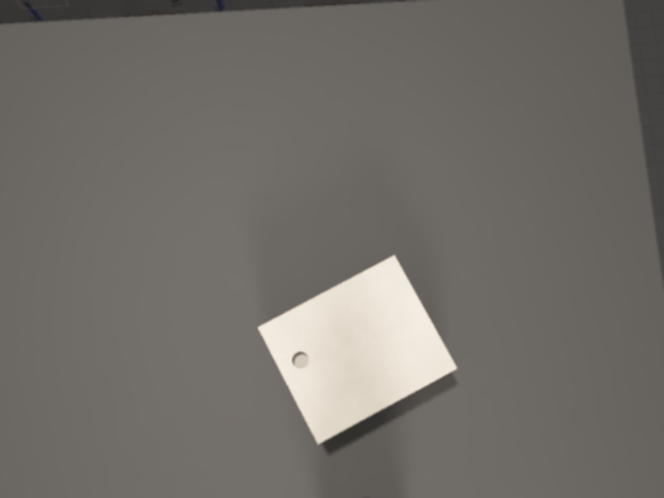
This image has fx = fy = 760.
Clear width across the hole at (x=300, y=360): 0.010 metres
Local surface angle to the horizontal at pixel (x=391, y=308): 0 deg
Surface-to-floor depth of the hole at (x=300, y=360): 0.008 metres
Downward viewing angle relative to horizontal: 80 deg
